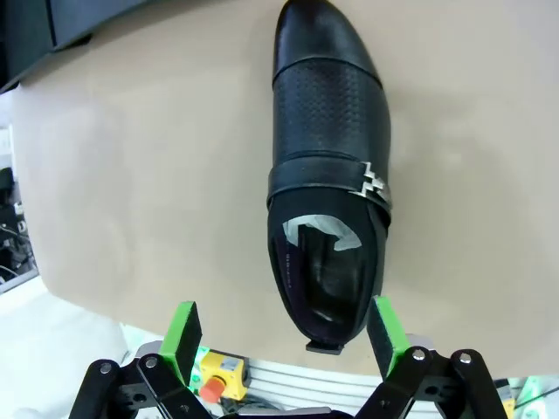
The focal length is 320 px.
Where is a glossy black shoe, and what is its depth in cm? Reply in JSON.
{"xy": [328, 194], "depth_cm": 18.6}
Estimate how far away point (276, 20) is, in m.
0.246
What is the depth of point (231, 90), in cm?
27.8
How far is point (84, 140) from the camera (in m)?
0.357
